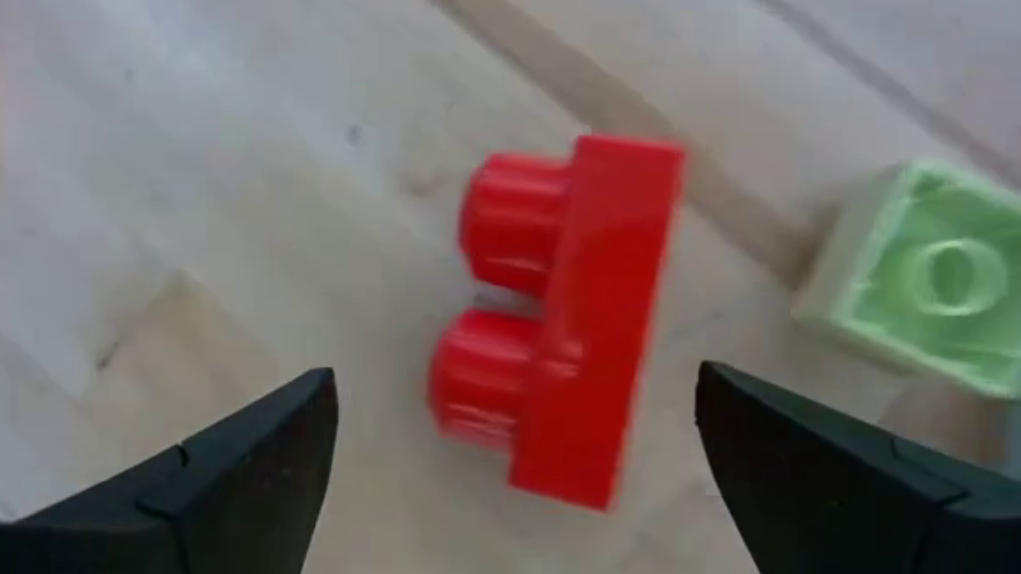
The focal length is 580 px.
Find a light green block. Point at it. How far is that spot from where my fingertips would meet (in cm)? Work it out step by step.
Where the fingertips would meet: pixel (531, 397), depth ~ 10.9 cm
Light green block: pixel (931, 275), depth ~ 10.1 cm
Forward = object depth - fingertip depth = 10.1 - 10.9 = -0.8 cm
Right of the fingertips ~ 7.0 cm
Down from the fingertips ~ -2.3 cm
Total distance = sqrt(forward**2 + right**2 + down**2) = sqrt((-0.8)**2 + 7.0**2 + (-2.3)**2) = 7.4 cm
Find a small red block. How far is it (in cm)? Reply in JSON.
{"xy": [567, 346], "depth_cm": 9.8}
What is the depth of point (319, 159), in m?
0.136
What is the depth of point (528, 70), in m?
0.130
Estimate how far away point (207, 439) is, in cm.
7.5
